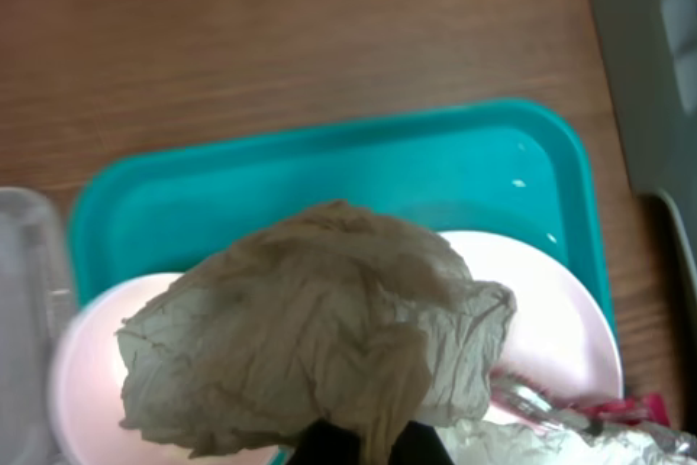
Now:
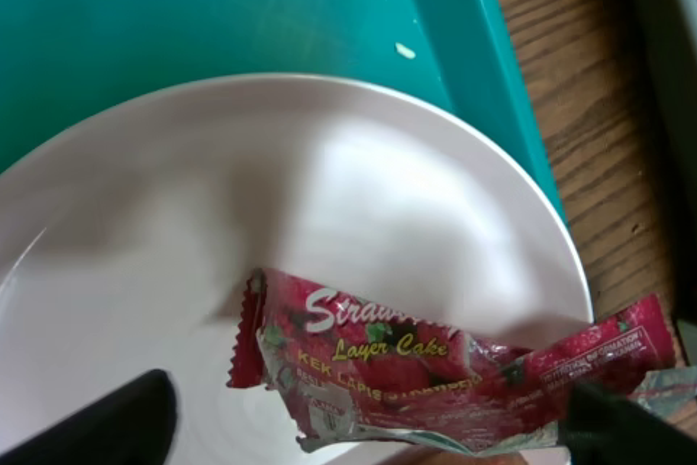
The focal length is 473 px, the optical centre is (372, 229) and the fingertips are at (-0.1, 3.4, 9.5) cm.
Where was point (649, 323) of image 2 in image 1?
[654, 407]
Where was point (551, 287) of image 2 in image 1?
[602, 376]
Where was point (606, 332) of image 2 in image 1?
[628, 405]
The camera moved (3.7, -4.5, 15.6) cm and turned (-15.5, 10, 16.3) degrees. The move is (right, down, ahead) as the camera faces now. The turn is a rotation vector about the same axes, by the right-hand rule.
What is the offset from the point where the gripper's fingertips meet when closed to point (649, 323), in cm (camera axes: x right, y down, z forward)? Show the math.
In image 1: (654, 407)
Lens distortion: small
With the camera's turn undone = (654, 407) rotated by (15.5, -10, -16.3) degrees = (560, 201)
Disparity in y = 201 - 323 = -122 px
Pixels from centre = 201 - 229 = -28 px
Depth = (focal length × move down - pixels from centre × move ahead) / disparity = (473 × (-4.5) - (-28) × 15.6) / (-122) = (-2128.5 - (-436.8)) / (-122) = -1691.7 / (-122) = 13.9 cm
Right of the camera = (x - centre x) × depth / focal length = (649 - 372) × 13.9 / 473 = 8.1 cm
Down from the camera = (y - centre y) × depth / focal length = (323 - 229) × 13.9 / 473 = 2.8 cm
Offset = (right, down, depth) - fingertips = (8.1, 2.8, 13.9) - (-0.1, 3.4, 9.5) = (8.2, -0.6, 4.4) cm
Would the fingertips close on that exact spot? no
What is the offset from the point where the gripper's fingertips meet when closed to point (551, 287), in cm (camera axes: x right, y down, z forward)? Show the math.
In image 1: (602, 376)
Lens distortion: small
With the camera's turn undone = (602, 376) rotated by (15.5, -10, -16.3) degrees = (514, 188)
Disparity in y = 188 - 287 = -99 px
Pixels from centre = 188 - 229 = -41 px
Depth = (focal length × move down - pixels from centre × move ahead) / disparity = (473 × (-4.5) - (-41) × 15.6) / (-99) = (-2128.5 - (-639.6)) / (-99) = -1488.9 / (-99) = 15.0 cm
Right of the camera = (x - centre x) × depth / focal length = (551 - 372) × 15.0 / 473 = 5.7 cm
Down from the camera = (y - centre y) × depth / focal length = (287 - 229) × 15.0 / 473 = 1.8 cm
Offset = (right, down, depth) - fingertips = (5.7, 1.8, 15.0) - (-0.1, 3.4, 9.5) = (5.8, -1.6, 5.5) cm
Would the fingertips close on that exact spot? no
